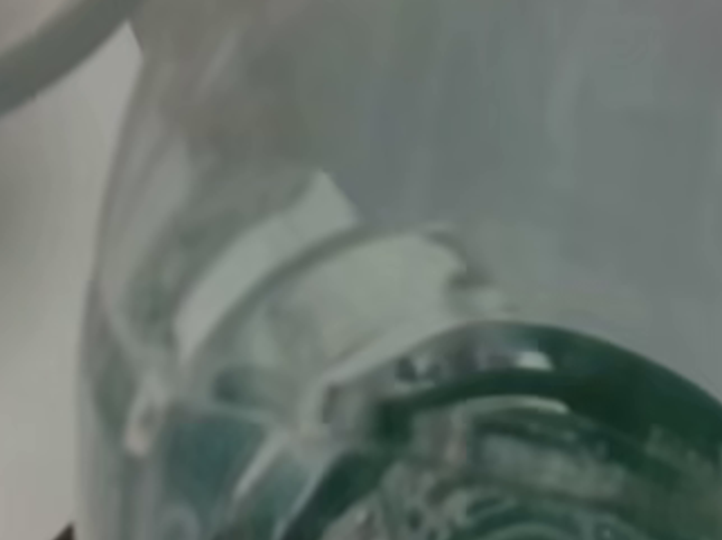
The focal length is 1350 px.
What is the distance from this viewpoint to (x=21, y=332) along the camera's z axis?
222mm

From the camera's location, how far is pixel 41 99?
0.23 m

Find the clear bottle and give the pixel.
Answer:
[579, 337]

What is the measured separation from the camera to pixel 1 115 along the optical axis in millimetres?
220

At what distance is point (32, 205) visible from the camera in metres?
0.22
